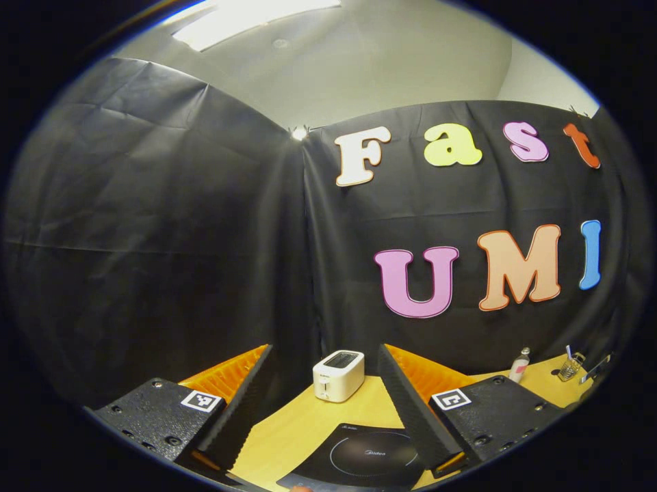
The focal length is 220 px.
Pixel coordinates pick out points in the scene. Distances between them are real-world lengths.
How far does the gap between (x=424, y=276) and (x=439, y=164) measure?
475mm

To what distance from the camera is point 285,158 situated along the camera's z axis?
0.884 m

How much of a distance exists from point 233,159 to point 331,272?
61.9 cm

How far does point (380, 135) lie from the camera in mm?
823

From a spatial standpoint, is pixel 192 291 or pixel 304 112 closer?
pixel 192 291

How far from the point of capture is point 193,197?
48.1 centimetres

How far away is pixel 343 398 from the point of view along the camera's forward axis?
549mm

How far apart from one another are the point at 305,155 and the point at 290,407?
1224 millimetres

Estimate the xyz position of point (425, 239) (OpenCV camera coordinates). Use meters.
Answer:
(0.338, -0.026, 0.711)

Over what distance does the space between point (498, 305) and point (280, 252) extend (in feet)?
2.664

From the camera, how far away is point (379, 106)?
97.1 centimetres

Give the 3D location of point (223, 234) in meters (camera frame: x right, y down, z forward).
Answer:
(-0.295, -0.037, 0.565)

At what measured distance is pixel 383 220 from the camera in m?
0.793

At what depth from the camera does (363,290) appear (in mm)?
823

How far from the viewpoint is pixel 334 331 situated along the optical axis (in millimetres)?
876

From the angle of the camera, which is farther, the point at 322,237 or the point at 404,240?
the point at 322,237

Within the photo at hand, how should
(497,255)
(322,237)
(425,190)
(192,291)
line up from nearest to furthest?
(192,291)
(497,255)
(425,190)
(322,237)

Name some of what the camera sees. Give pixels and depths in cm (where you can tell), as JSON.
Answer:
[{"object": "cooktop", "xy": [360, 458]}, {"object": "white toaster", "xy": [339, 374], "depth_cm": 55.0}]
